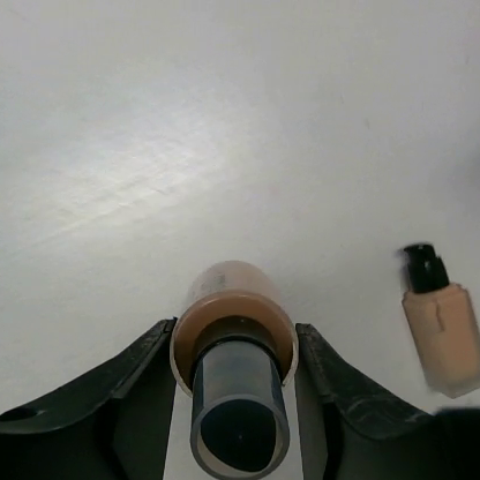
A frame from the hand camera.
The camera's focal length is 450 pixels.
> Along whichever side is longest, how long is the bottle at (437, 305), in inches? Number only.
3.9
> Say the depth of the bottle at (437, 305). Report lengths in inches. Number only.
11.1
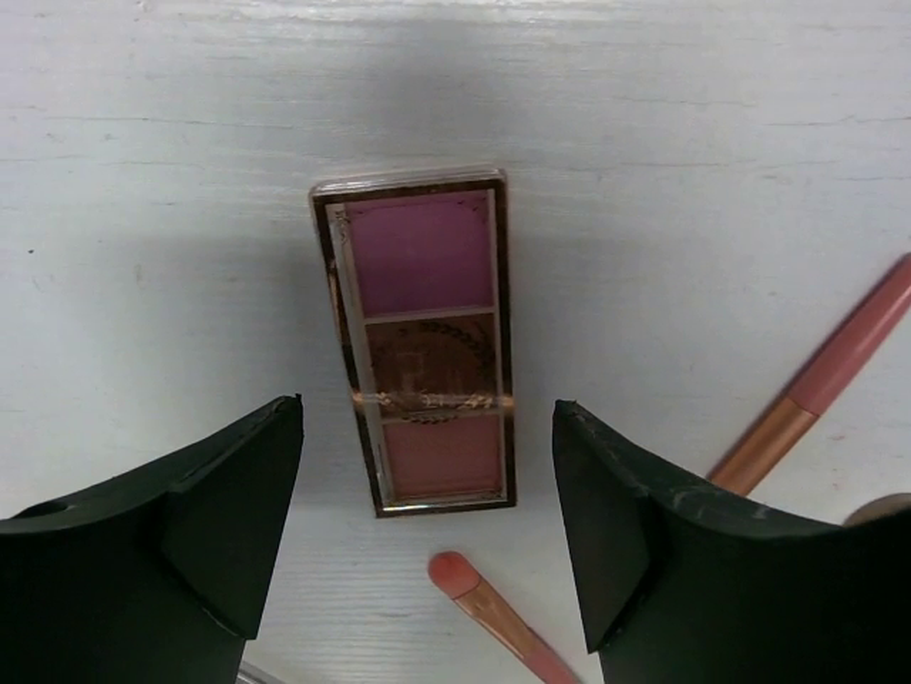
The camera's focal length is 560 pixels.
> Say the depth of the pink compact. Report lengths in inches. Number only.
5.5
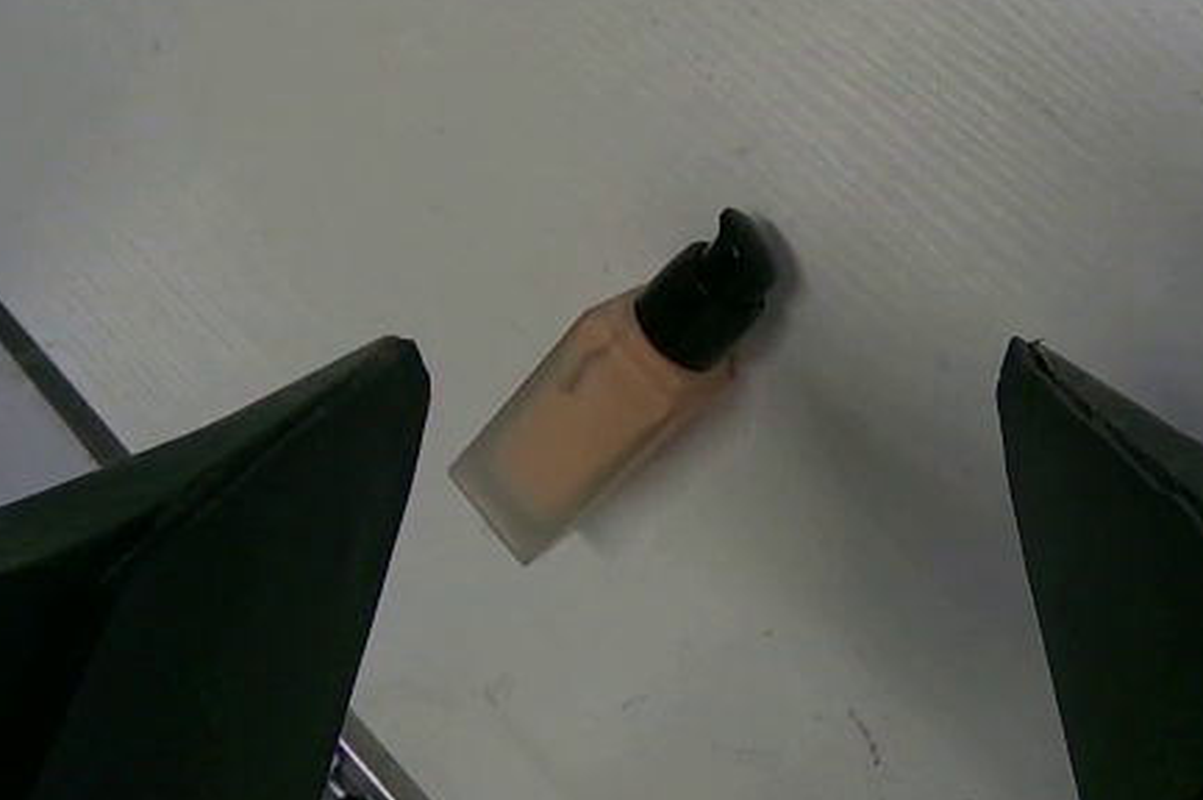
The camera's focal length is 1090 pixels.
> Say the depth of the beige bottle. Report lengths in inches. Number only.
9.5
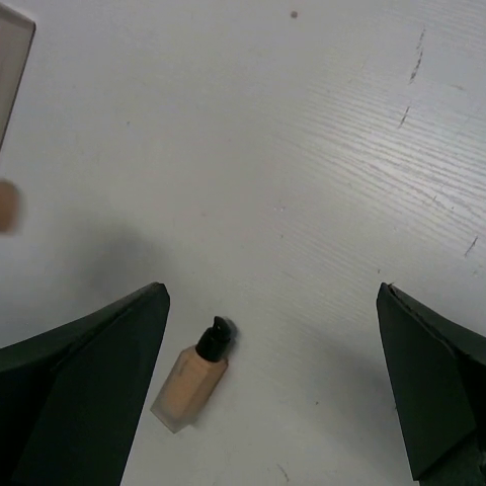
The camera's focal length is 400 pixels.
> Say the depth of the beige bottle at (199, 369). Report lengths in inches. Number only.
12.5
